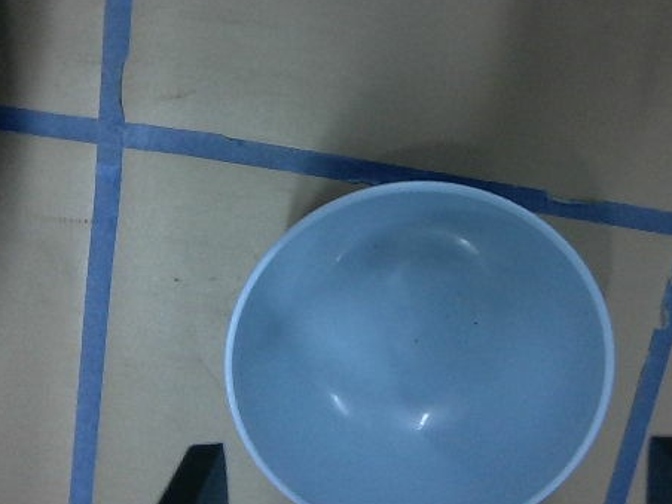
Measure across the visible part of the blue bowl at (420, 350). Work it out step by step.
Physical span ≈ 13.4 cm
Edge pixels: (226, 361), (613, 361)
Apparent span = 613 - 226 = 387 px
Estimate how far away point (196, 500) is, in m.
0.124
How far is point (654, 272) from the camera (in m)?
0.291
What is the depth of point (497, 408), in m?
0.283
